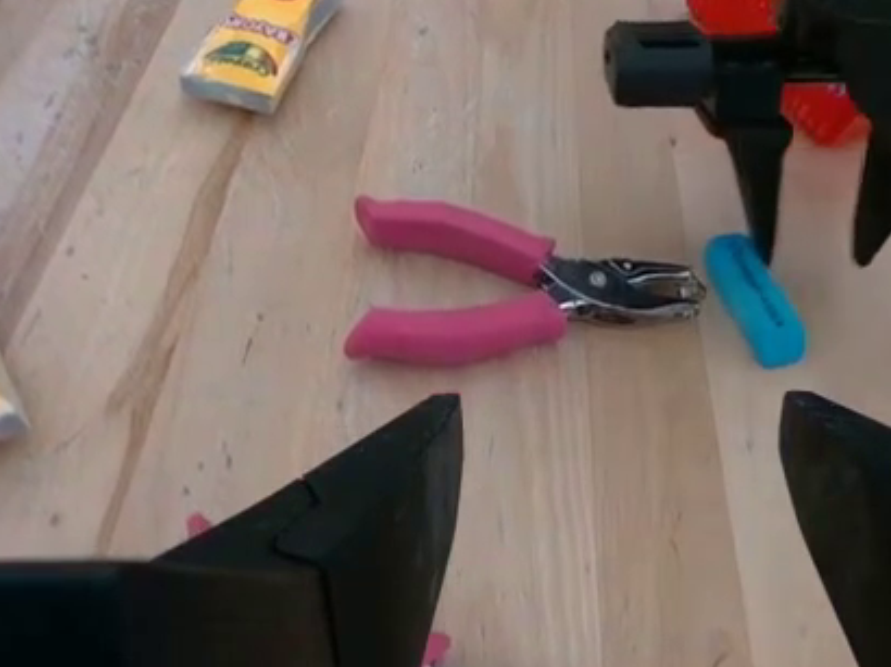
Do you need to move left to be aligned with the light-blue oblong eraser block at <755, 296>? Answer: no
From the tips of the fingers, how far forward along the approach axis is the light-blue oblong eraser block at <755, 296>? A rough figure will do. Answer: 17 cm
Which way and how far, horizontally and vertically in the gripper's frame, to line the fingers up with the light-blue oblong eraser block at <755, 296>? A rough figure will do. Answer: right: 7 cm, down: 4 cm
